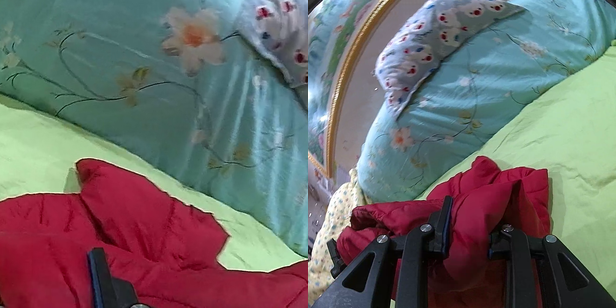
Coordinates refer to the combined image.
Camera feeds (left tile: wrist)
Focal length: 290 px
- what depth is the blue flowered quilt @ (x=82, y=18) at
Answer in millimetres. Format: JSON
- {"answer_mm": 334}
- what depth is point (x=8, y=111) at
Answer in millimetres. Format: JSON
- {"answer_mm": 368}
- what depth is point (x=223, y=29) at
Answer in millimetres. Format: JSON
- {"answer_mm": 388}
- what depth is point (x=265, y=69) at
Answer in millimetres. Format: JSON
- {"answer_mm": 473}
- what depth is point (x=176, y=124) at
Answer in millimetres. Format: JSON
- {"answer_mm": 470}
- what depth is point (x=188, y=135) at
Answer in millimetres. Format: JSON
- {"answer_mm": 492}
